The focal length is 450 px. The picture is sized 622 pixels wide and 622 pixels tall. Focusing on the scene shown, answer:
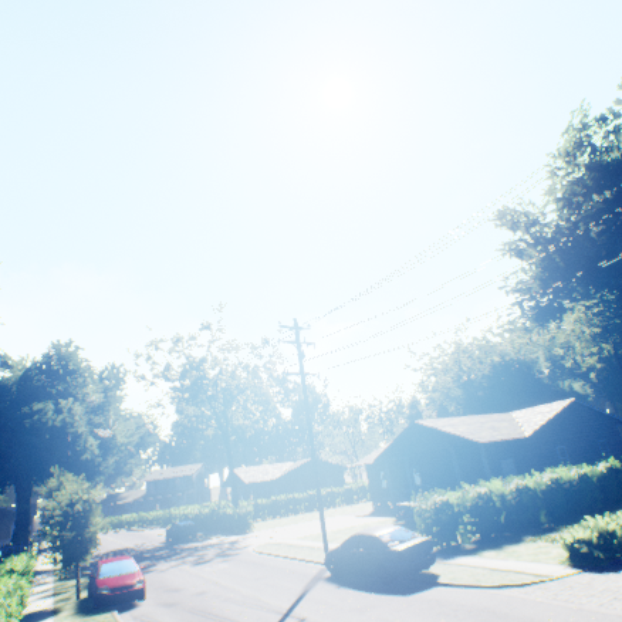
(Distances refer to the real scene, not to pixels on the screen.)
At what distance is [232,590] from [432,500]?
925 centimetres

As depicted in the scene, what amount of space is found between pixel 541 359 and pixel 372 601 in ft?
189

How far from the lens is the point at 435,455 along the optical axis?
3834 cm

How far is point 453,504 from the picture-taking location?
70.0 feet

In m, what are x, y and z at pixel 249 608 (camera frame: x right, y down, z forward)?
(-2.06, 9.95, 14.85)

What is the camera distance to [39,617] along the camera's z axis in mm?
17590

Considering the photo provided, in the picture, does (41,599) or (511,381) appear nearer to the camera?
(41,599)

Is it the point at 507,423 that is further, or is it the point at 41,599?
the point at 507,423

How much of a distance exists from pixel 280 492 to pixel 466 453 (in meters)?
36.0

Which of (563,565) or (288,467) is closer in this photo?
(563,565)

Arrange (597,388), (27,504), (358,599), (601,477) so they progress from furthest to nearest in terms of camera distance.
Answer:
(597,388) → (27,504) → (601,477) → (358,599)

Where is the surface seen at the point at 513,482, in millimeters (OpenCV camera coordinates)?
(10257, 8764, 22951)

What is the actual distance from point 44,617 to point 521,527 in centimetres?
2188

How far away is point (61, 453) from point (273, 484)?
28812 millimetres

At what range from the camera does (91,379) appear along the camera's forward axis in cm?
6724

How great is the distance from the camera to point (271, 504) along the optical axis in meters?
54.4

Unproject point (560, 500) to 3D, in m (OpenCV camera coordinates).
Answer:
(13.18, 10.12, 23.95)

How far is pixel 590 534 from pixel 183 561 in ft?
75.3

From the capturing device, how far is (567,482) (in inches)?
998

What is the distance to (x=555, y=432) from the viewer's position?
105 feet

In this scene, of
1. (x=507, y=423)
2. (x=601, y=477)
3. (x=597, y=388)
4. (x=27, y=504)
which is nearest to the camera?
(x=601, y=477)

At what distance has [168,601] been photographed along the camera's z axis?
57.7 ft

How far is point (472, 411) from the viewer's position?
64.4 meters
